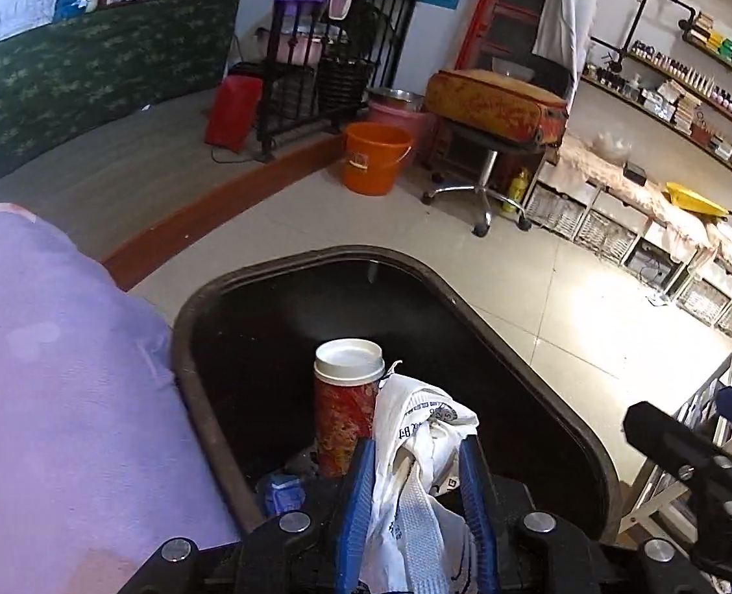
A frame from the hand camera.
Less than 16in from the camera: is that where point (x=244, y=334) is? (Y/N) Y
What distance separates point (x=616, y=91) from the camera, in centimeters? I'd say 147.0cm.
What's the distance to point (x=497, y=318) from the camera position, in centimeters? Point (x=497, y=318) sits about 123.6cm away.
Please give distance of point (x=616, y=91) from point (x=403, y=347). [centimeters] Close to 192.0cm.
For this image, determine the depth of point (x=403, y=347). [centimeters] 36.5cm or so.
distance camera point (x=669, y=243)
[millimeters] It's roughly 1457mm from the lens.
